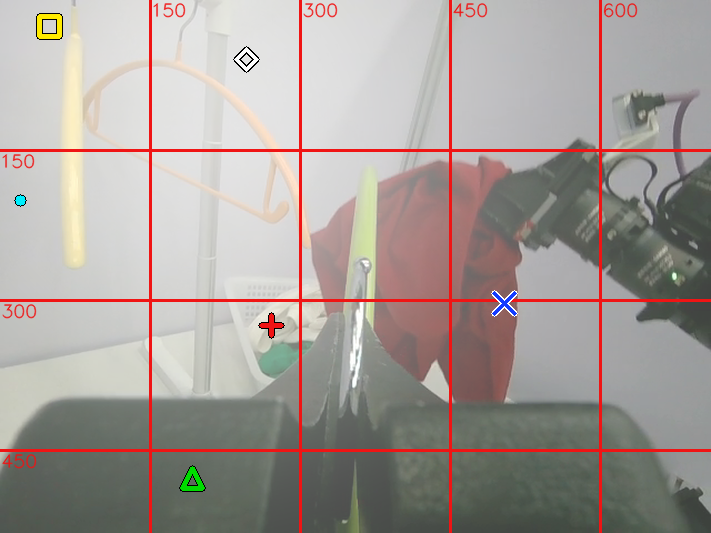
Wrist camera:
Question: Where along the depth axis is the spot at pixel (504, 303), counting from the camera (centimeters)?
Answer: Judging by eye, the spot at pixel (504, 303) is 43.1 centimeters from the camera.

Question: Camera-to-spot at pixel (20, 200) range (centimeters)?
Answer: The range from the camera to the spot at pixel (20, 200) is 57.1 centimeters.

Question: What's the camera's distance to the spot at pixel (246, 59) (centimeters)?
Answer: The distance from the camera to the spot at pixel (246, 59) comes out to 70.3 centimeters.

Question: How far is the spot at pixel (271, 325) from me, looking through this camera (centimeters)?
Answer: From the lens, the spot at pixel (271, 325) is about 76.4 centimeters away.

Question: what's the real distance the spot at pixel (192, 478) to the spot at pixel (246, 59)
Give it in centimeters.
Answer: From the spot at pixel (192, 478) to the spot at pixel (246, 59) it is 78.2 centimeters.

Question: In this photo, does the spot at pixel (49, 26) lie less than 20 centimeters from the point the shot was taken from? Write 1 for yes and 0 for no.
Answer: 0

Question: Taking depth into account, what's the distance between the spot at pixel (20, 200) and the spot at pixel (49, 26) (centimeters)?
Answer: The spot at pixel (20, 200) and the spot at pixel (49, 26) sit about 22.3 centimeters from each other.

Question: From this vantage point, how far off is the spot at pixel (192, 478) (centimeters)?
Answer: The spot at pixel (192, 478) sits 3.0 centimeters from the camera.

